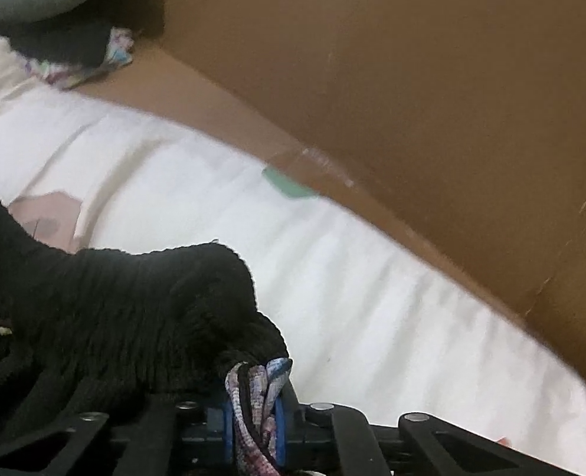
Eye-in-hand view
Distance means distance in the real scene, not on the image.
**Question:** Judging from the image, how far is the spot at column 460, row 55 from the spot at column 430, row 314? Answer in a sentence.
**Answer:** The spot at column 430, row 314 lies at a distance from the spot at column 460, row 55 of about 14.4 cm.

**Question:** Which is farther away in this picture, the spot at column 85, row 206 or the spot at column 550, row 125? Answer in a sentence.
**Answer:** Of the spot at column 85, row 206 and the spot at column 550, row 125, the one farther from the camera is the spot at column 85, row 206.

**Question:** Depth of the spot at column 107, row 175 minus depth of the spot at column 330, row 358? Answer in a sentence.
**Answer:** Seen from the camera, the spot at column 107, row 175 lies further off than the spot at column 330, row 358 by about 8.1 cm.

